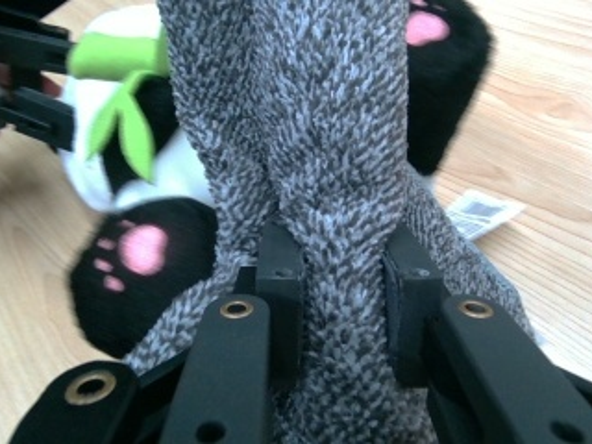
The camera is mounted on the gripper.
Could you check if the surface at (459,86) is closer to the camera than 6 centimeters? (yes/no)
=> no
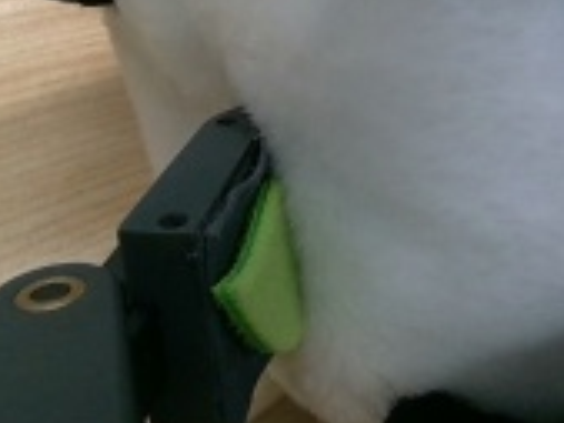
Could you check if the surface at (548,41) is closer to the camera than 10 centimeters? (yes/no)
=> yes
